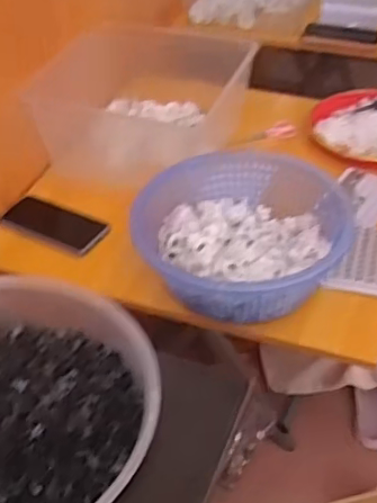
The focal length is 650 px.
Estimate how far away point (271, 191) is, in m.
0.830
